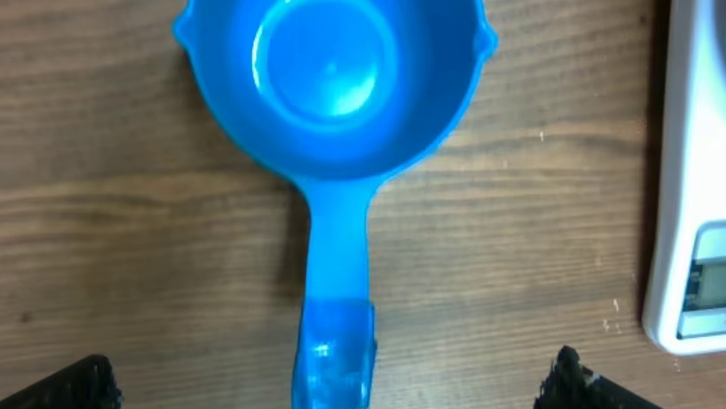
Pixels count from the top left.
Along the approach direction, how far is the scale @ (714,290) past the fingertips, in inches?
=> 3.5 inches
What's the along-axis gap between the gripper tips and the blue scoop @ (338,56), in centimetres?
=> 11.3 centimetres
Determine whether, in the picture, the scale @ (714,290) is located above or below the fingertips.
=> above
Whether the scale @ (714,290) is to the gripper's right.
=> yes
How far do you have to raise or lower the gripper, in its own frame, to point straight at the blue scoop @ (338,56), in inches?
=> up 2.1 inches
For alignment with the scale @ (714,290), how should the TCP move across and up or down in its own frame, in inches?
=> right 6.4 inches; down 1.5 inches
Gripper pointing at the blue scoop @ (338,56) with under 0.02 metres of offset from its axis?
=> no
